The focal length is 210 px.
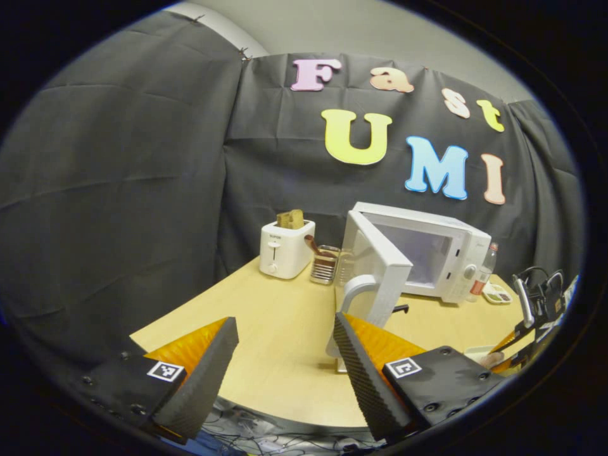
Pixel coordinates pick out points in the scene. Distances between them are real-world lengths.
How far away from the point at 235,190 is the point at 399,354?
40.53 inches

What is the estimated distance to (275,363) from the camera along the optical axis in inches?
11.56

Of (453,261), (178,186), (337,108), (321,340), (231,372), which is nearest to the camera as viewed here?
(231,372)

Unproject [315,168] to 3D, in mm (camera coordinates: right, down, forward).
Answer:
(61, -327, 941)

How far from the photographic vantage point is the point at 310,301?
531 mm

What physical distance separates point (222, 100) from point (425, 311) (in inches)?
52.39

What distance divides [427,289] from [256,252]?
2.789ft

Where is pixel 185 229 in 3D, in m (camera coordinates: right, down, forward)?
(-0.516, 0.006, 0.775)

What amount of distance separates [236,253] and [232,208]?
289mm

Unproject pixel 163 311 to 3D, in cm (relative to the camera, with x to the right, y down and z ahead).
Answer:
(-61.8, 42.6, 65.9)

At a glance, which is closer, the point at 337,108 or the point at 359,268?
the point at 359,268

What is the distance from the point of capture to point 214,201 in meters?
0.918

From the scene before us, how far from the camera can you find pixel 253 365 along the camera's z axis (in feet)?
0.922

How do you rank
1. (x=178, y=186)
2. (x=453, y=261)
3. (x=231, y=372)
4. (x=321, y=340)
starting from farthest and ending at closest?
(x=178, y=186)
(x=453, y=261)
(x=321, y=340)
(x=231, y=372)

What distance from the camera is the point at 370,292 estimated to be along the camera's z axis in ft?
0.714

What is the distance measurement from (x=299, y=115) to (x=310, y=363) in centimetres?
112.8

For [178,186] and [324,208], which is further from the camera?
[324,208]

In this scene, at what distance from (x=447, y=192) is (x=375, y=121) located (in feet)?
1.824

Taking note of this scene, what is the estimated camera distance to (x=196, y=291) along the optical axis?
86.3cm

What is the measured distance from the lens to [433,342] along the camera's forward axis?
340 millimetres

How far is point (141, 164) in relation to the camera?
50.8cm

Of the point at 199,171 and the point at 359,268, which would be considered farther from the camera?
the point at 199,171

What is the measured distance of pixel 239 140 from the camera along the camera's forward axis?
0.926 m
